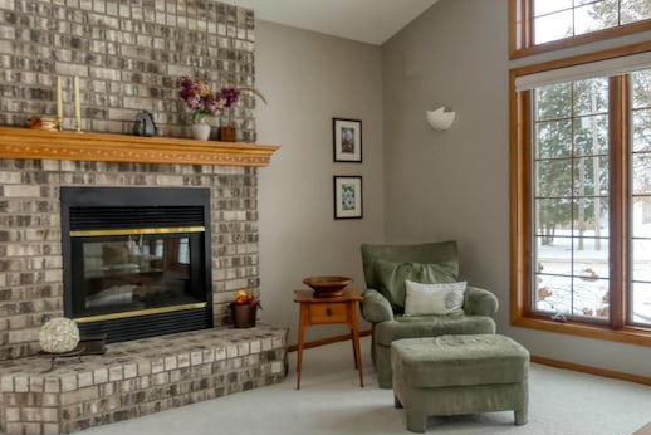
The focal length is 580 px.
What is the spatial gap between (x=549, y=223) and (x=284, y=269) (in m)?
2.22

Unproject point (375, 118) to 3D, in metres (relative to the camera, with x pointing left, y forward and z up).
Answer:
(-0.49, 5.65, 0.96)

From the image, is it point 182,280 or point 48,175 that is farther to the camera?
point 182,280

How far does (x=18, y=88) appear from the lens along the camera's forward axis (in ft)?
12.1

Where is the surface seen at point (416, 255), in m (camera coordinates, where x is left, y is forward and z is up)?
(-0.75, 4.73, -0.32)

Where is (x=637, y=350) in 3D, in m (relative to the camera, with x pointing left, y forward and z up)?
(-2.13, 3.85, -0.91)

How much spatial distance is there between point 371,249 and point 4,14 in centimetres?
297

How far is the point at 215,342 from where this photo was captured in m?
3.97

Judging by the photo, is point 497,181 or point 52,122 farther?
point 497,181

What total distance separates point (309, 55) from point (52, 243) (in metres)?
2.67

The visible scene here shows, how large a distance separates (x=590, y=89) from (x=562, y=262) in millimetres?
1299

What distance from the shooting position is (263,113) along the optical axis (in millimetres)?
4905

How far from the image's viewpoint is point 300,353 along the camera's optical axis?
12.9 feet

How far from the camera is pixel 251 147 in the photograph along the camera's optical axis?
4.44 m

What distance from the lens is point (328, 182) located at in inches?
209

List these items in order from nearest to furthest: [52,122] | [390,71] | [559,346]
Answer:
[52,122]
[559,346]
[390,71]

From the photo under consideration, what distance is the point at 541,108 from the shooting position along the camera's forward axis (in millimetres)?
4487

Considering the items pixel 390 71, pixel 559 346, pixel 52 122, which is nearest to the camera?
pixel 52 122

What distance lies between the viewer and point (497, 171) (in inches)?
183

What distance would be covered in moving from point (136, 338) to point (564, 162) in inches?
134

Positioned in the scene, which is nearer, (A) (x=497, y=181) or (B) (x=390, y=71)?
(A) (x=497, y=181)

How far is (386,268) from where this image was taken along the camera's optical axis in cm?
454

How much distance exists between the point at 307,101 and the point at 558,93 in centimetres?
210
